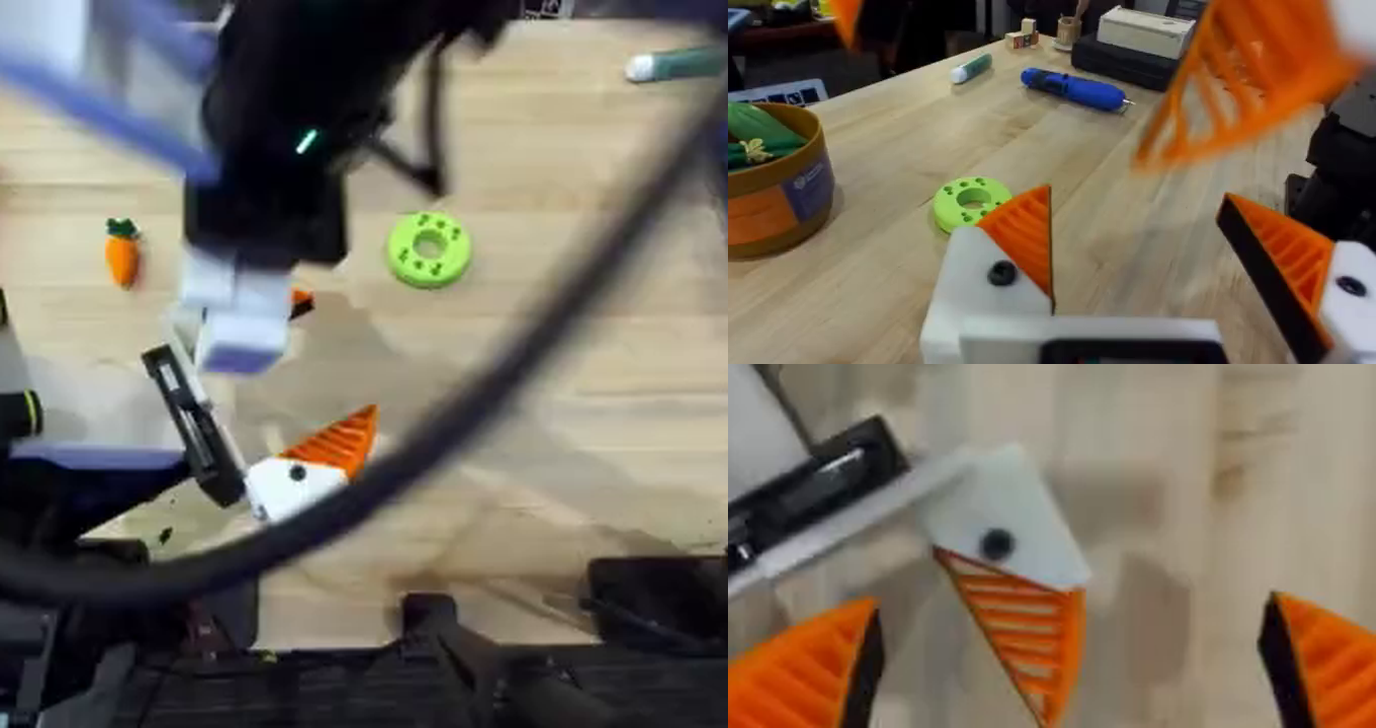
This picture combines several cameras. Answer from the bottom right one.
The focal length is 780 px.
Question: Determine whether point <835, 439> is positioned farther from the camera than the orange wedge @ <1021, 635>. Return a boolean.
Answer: false

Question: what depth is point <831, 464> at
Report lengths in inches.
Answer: around 8.8 inches

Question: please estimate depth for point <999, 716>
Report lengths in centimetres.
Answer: around 43.9 centimetres

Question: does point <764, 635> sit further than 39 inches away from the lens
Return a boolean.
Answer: false

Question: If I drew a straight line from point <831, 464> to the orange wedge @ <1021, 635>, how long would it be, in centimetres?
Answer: around 8.6 centimetres

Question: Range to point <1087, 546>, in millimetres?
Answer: around 436 millimetres

